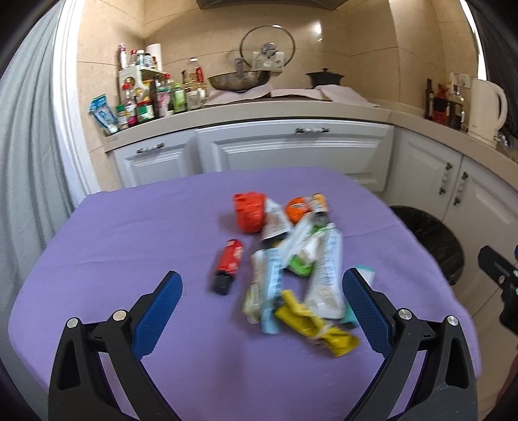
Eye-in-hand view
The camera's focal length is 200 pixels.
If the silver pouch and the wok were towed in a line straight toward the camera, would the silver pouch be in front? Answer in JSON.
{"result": "yes"}
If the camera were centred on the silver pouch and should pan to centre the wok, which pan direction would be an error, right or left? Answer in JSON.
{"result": "right"}
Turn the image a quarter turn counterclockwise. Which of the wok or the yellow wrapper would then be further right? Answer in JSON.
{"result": "the yellow wrapper"}
